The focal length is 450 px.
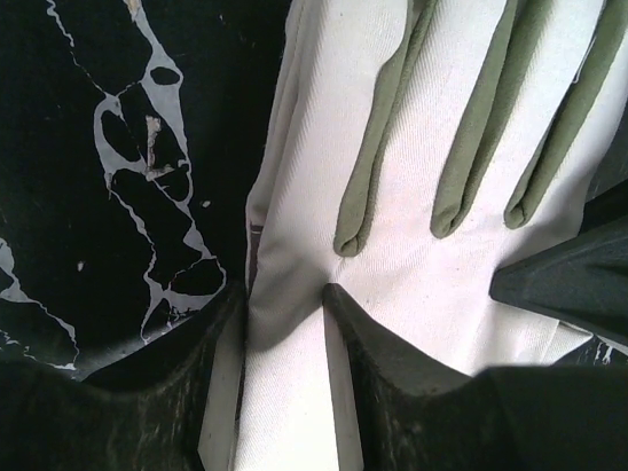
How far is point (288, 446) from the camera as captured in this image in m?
0.170

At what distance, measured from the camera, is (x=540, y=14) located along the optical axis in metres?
0.133

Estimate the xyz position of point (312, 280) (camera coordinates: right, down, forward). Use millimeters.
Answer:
(-1, 14, 144)

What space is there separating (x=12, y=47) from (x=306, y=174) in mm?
77

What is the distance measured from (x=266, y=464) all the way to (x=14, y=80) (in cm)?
14.8

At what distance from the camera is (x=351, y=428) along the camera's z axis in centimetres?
8.2

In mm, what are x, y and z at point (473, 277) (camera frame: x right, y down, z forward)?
(62, 17, 179)

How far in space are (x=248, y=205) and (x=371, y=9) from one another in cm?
6.3

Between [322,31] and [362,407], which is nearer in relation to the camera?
[362,407]

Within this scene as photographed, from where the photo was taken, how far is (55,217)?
115mm

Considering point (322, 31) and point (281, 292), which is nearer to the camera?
point (322, 31)

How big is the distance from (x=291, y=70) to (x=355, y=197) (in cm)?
4.3

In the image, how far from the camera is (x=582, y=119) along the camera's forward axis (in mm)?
159

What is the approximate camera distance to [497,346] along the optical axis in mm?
199

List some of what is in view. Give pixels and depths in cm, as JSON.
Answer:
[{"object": "glove", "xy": [466, 106], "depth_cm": 13.9}]

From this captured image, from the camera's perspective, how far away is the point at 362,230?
14.6 cm

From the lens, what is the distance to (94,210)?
0.390 feet
